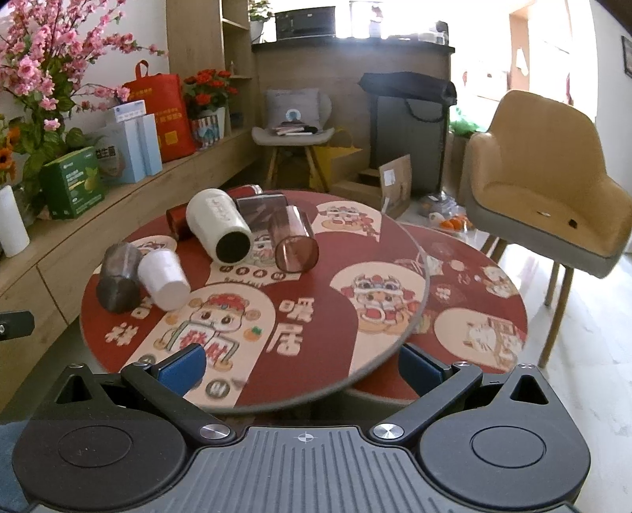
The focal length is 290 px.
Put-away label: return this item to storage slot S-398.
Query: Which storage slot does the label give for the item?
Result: The label gives storage slot S-398.
Query: Estimate the true distance between the round red patterned table located at 316,316 and the tan chair located at 545,190. Use a full sentence.
Result: The round red patterned table located at 316,316 and the tan chair located at 545,190 are 101.8 cm apart.
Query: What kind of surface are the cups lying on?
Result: They are lying on a round table with a red, cartoon-patterned top.
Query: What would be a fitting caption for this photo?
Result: A gripper reaches toward toppled cups in a bright, flower-decorated room.
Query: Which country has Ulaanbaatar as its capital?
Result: Ulaanbaatar is the capital of Mongolia.
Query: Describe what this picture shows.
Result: A black and grey gripper faces a round table with several cups tipped on their sides, in a room with chairs, flowers and a wooden ledge holding boxes and bags.
